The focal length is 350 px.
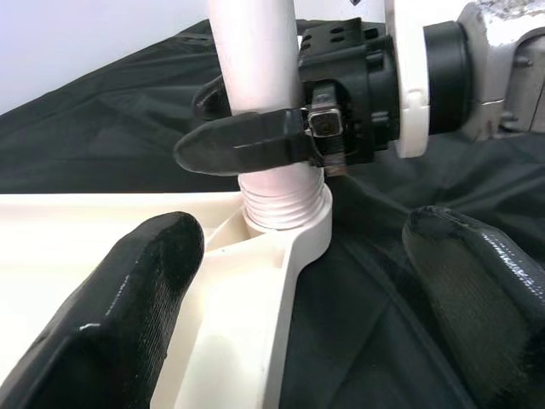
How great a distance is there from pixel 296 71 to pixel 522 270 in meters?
0.118

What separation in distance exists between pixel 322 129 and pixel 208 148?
0.048m

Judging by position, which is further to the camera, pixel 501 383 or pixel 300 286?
pixel 300 286

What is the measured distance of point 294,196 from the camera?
18.1cm

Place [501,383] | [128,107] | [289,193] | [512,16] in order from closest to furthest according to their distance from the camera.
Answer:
[501,383], [512,16], [289,193], [128,107]

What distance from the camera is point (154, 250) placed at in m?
0.072

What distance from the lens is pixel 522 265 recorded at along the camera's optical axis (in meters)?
0.064

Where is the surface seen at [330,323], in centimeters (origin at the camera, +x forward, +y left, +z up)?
(17.8, -2.9, -6.2)

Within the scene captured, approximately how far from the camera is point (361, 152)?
14.9cm

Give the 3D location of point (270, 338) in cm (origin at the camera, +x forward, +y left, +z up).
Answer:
(15.6, 0.2, -6.1)

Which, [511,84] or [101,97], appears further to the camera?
[101,97]

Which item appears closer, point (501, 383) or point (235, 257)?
point (501, 383)

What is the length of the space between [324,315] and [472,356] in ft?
0.379

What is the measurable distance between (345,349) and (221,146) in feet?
0.368

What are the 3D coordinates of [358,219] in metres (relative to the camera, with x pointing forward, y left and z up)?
(0.227, -0.055, -0.010)

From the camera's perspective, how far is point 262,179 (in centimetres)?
17.6

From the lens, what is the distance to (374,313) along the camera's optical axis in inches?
6.99

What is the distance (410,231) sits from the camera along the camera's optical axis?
98 mm

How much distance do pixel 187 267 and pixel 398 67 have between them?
10.6 cm

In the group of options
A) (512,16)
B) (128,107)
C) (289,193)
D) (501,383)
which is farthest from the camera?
(128,107)

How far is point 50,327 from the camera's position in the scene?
5.6 cm

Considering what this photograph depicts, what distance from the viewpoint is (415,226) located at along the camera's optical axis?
3.74 inches

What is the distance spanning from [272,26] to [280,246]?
10.5cm
